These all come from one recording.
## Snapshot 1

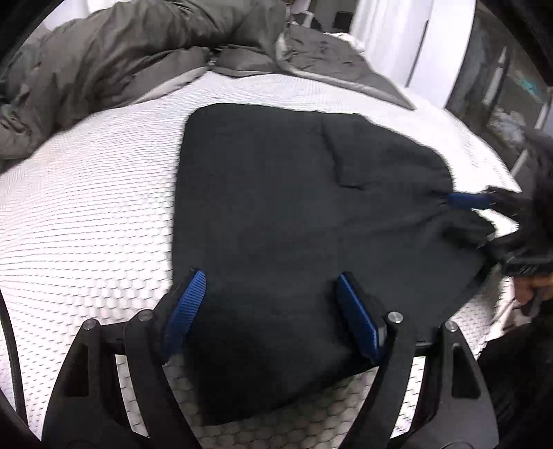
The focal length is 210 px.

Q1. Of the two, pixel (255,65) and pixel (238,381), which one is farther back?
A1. pixel (255,65)

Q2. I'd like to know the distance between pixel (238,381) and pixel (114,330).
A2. 7.6 centimeters

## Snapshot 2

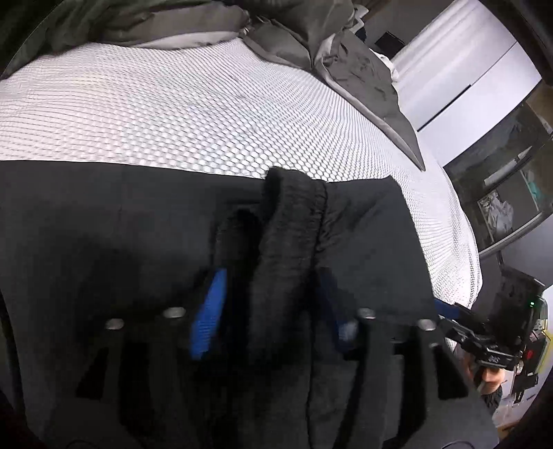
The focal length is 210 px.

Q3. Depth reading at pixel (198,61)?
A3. 30.4 centimeters

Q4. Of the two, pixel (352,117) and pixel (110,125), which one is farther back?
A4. pixel (352,117)

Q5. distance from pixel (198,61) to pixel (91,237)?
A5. 36.4 centimeters

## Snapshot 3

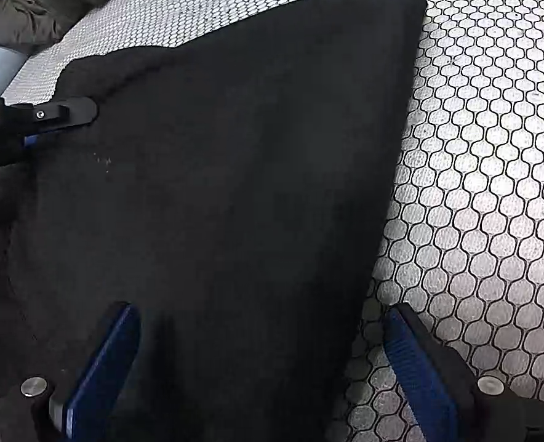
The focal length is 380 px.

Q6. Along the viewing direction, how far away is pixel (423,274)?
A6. 13.0 centimeters

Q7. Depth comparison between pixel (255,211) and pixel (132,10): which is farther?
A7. pixel (132,10)

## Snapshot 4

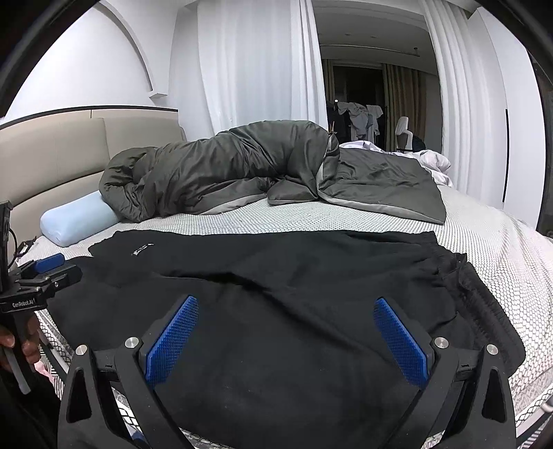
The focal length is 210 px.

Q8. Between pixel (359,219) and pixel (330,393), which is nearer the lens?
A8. pixel (330,393)

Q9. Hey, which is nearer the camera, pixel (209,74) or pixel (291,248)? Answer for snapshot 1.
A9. pixel (291,248)

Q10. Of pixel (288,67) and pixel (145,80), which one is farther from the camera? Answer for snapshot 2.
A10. pixel (288,67)

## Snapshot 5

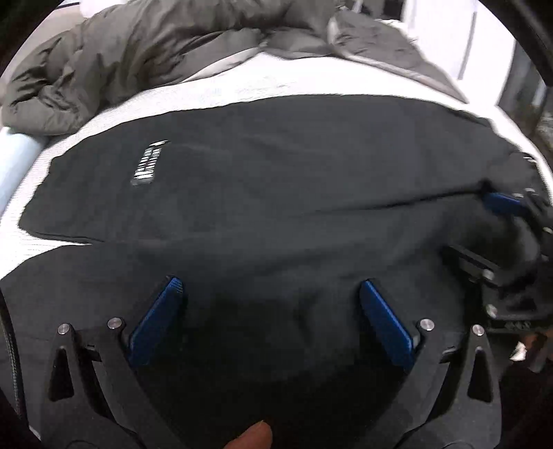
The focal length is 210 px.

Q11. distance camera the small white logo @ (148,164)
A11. 20.9 centimeters

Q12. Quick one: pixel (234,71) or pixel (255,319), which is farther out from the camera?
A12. pixel (234,71)

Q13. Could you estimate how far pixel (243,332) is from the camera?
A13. 10.8 centimeters

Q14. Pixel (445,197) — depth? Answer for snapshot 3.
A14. 13.8 centimeters

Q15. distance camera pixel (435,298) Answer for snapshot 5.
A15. 11.0 centimeters

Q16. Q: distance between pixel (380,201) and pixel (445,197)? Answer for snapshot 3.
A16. 2.8 centimeters

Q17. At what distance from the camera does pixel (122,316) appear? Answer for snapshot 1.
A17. 11.9 centimeters

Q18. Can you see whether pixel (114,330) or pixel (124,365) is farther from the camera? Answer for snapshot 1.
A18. pixel (124,365)

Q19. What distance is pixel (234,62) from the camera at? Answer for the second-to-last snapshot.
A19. 154.2 centimeters

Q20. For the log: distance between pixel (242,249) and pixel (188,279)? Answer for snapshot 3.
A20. 2.5 centimeters

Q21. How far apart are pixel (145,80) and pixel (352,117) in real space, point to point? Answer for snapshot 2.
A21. 49.1 centimeters

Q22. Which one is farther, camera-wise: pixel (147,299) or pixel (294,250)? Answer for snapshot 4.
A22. pixel (294,250)

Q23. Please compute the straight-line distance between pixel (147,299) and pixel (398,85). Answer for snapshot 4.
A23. 488.0 centimeters

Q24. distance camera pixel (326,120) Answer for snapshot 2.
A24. 40.6 centimeters

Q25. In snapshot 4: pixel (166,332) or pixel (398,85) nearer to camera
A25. pixel (166,332)

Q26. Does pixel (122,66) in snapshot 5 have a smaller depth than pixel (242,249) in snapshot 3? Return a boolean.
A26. false

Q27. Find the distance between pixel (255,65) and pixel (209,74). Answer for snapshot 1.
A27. 14.2 centimeters

